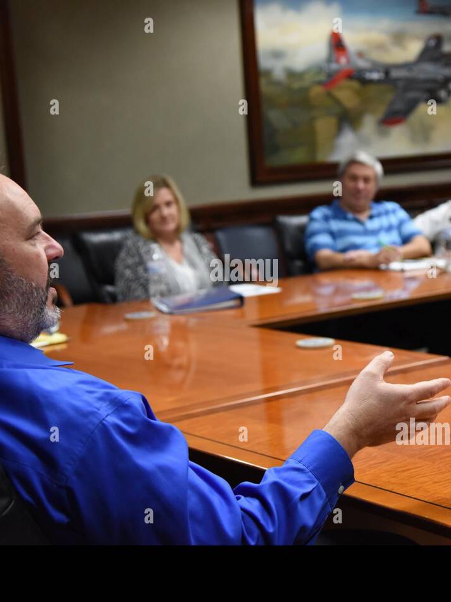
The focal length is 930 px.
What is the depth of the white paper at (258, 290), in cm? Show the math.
Edges: (230, 290), (281, 290)
True size ~ 21.2 cm
Apparent size = 281 - 230 = 51 px
Depth = focal length * true size / apparent size = 930 * 21.2 / 51 = 386.6 cm
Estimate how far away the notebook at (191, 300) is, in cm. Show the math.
Edges: (154, 306), (242, 296)
True size ~ 33.3 cm
Apparent size = sqrt((242 - 154)**2 + (306 - 296)**2) = 89 px
Depth = focal length * true size / apparent size = 930 * 33.3 / 89 = 348.0 cm
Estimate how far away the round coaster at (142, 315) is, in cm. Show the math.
Edges: (124, 316), (156, 314)
True size ~ 11.9 cm
Apparent size = sqrt((156 - 124)**2 + (316 - 314)**2) = 32 px
Depth = focal length * true size / apparent size = 930 * 11.9 / 32 = 345.8 cm
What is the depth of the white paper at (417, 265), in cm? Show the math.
Edges: (382, 267), (445, 262)
True size ~ 29.0 cm
Apparent size = sqrt((445 - 382)**2 + (267 - 262)**2) = 63 px
Depth = focal length * true size / apparent size = 930 * 29.0 / 63 = 428.1 cm
